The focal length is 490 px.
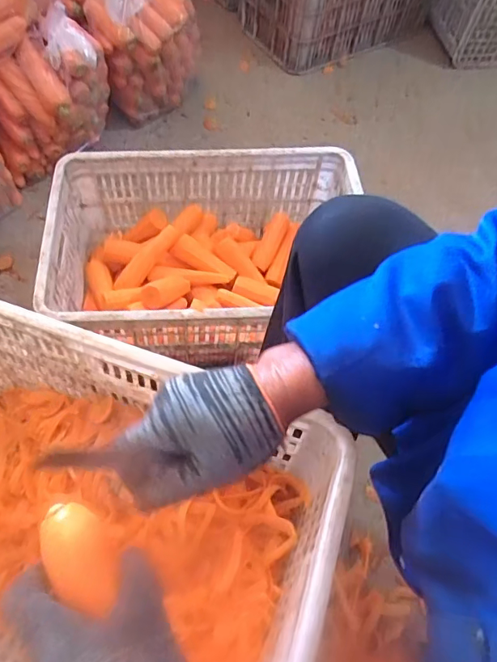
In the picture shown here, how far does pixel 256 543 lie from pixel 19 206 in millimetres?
951

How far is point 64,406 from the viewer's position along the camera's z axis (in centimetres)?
76.4

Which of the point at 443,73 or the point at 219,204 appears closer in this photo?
the point at 219,204

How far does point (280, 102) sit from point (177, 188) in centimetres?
64.2

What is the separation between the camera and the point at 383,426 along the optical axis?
0.398 meters

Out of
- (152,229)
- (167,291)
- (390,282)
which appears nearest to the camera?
(390,282)

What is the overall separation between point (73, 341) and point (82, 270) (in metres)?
0.324

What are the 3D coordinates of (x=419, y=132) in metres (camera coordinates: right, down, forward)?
(0.482, -0.575, 1.488)

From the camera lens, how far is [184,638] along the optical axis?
24.64 inches

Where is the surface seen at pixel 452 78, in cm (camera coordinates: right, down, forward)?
(61.5, -78.0, 160.4)

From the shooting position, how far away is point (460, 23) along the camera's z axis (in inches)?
62.90

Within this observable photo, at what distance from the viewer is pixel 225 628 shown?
63.2 centimetres

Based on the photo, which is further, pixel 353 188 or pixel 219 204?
pixel 219 204

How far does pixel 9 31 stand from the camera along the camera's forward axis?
1006 mm

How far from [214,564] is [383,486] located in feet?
1.055

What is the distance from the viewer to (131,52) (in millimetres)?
1152

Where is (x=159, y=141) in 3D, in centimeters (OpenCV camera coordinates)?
(-25.8, -53.1, 136.7)

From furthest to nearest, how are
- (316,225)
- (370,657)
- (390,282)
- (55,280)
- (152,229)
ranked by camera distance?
(152,229)
(55,280)
(370,657)
(316,225)
(390,282)

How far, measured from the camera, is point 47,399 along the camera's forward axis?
0.782m

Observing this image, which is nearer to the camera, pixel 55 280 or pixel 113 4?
pixel 55 280

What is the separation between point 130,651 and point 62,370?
0.503 m

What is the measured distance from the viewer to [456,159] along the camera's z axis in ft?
4.900

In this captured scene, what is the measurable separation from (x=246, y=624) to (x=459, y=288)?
0.519 metres
